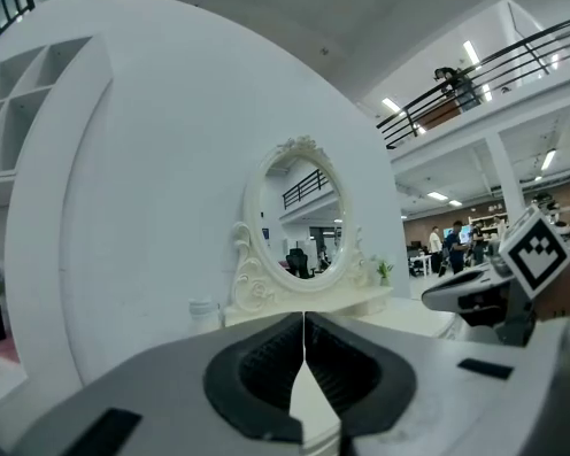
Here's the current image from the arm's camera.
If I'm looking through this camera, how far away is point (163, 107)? Around 58.1 cm
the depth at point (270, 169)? Around 71.4 cm
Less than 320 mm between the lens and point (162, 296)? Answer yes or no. No
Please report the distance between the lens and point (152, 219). Around 53.4 cm
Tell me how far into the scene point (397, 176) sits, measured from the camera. Around 326.5 cm
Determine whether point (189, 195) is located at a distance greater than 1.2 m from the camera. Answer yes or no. No
